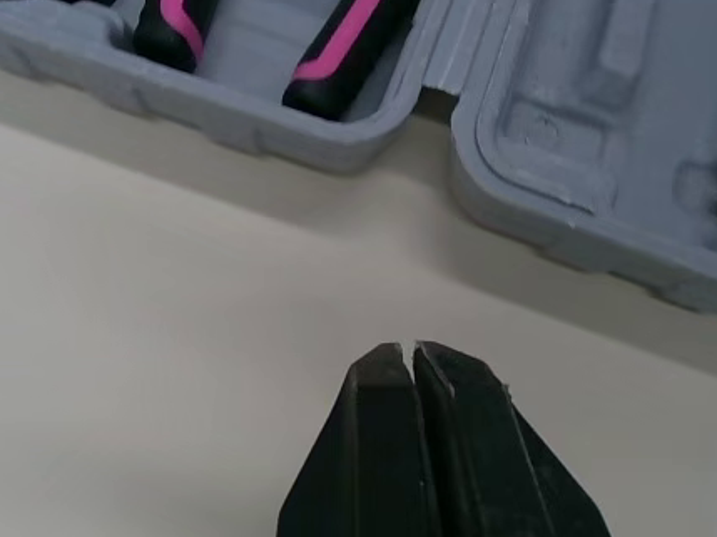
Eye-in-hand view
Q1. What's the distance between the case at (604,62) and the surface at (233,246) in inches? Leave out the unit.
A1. 3.5

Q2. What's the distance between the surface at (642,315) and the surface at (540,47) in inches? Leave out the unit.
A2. 2.5

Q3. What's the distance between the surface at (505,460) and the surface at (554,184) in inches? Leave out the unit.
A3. 2.8

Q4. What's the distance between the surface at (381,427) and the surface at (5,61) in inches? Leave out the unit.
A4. 4.6

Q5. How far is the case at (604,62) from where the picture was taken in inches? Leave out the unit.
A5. 5.6

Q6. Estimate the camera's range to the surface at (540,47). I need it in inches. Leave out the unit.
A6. 5.8

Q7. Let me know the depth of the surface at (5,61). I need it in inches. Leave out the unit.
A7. 5.4

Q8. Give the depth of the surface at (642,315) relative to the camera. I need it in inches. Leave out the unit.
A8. 5.5

